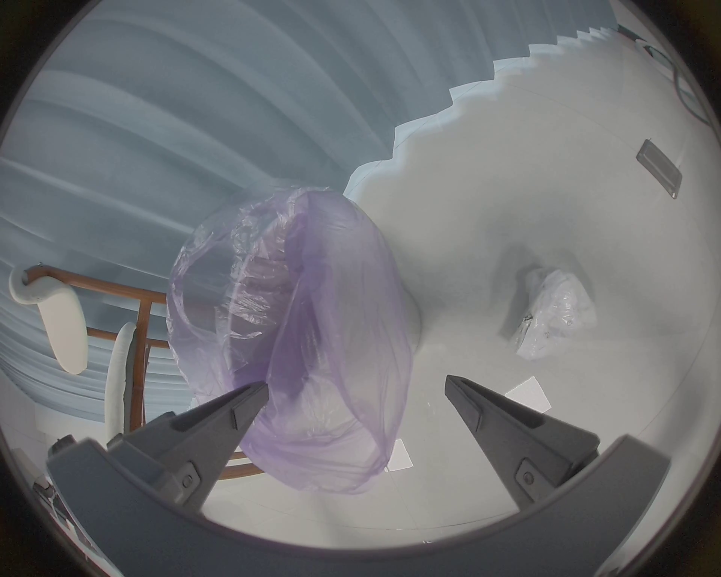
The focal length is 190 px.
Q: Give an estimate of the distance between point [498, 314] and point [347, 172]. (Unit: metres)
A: They're about 0.497 metres apart.
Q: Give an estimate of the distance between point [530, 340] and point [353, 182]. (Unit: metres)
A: They're about 0.538 metres apart.
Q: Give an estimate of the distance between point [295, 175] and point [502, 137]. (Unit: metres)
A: They're about 0.466 metres apart.
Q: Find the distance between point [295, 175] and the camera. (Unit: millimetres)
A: 385 millimetres.
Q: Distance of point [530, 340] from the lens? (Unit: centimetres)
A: Around 18.5 centimetres.
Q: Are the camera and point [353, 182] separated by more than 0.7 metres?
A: no
